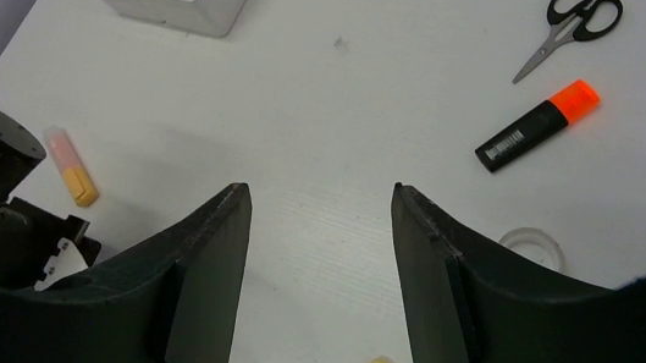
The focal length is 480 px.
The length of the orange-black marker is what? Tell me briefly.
I make the orange-black marker about 10.5 cm.
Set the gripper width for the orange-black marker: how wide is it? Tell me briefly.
Somewhere near 2.4 cm.
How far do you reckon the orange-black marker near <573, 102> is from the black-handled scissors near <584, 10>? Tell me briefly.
Looks like 9.8 cm.
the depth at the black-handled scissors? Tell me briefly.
Its depth is about 42.4 cm.
